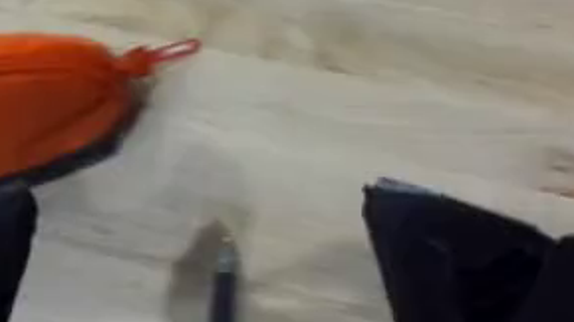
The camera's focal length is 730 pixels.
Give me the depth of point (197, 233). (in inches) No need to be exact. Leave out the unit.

17

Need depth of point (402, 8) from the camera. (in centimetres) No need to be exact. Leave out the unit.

45

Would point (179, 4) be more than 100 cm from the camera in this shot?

No

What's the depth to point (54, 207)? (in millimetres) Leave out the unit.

422

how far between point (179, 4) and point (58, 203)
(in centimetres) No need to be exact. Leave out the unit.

14

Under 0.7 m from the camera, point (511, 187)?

Yes

